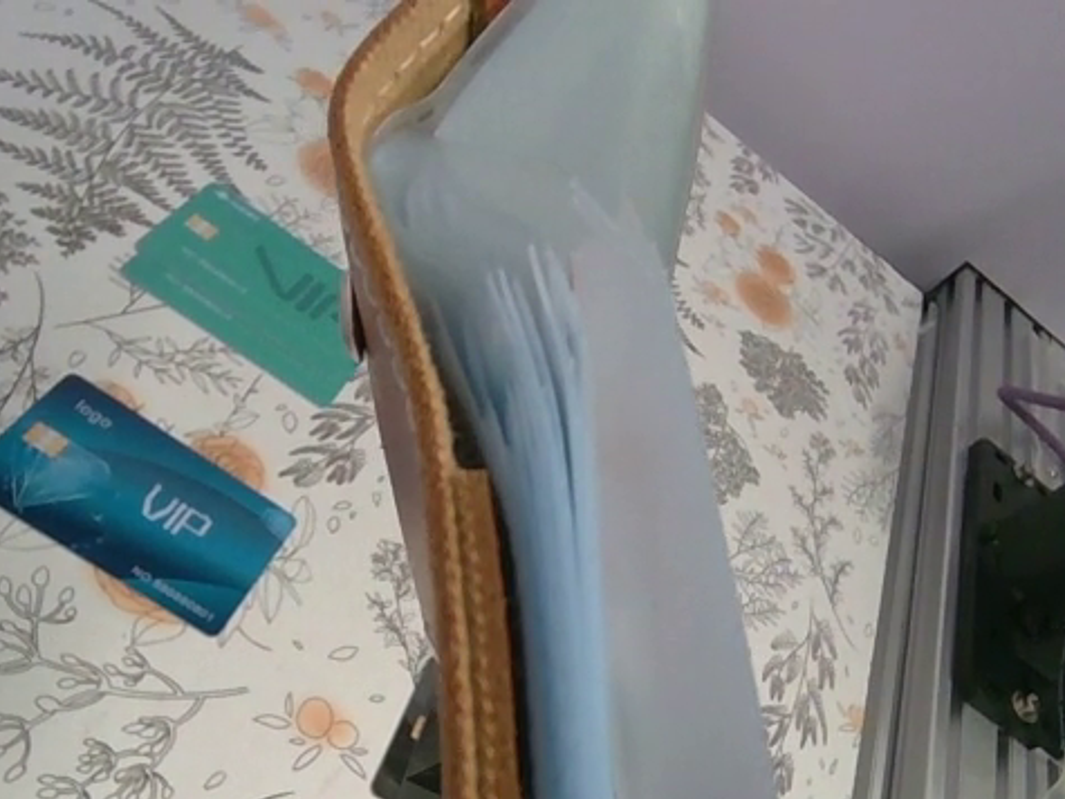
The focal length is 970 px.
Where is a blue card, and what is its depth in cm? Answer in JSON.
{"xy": [88, 472], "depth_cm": 29.3}
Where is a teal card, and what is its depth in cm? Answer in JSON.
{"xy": [220, 263], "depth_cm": 36.1}
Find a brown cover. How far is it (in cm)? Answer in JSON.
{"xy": [411, 50], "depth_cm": 10.0}
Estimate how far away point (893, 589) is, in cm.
47.7
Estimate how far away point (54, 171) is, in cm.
34.3
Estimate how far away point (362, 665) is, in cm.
30.8
